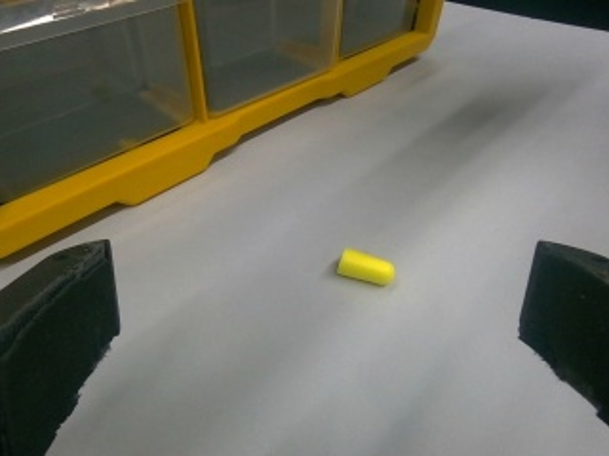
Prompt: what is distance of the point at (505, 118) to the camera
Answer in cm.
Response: The point at (505, 118) sits about 31.3 centimeters away.

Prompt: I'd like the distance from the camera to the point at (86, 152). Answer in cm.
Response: That's 19.8 centimeters.

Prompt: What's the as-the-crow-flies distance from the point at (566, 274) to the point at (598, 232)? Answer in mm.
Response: Approximately 191 millimeters.

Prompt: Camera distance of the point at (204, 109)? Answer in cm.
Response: Maybe 23.5 centimeters.

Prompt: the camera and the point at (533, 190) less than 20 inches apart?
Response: Yes

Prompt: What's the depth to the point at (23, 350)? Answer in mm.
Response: I'd estimate 60 millimeters.

